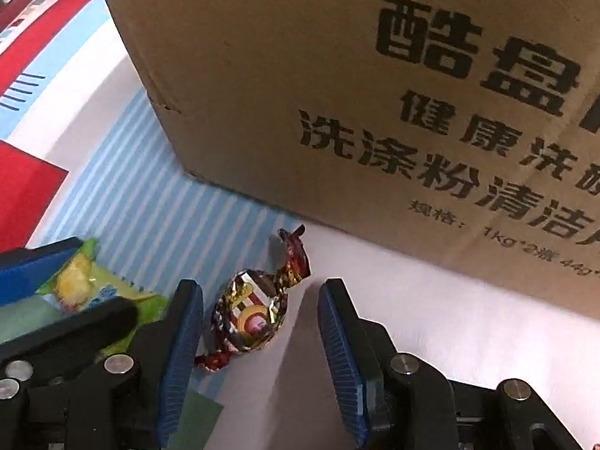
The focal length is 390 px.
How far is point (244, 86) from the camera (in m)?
0.087
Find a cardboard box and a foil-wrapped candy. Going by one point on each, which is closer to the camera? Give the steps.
Cardboard box: pixel (443, 3), depth: about 4.7 cm
Foil-wrapped candy: pixel (248, 313), depth: about 11.0 cm
Comparison: 4.7 < 11.0
Answer: cardboard box
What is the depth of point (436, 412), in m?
0.061
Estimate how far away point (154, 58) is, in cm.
9.3
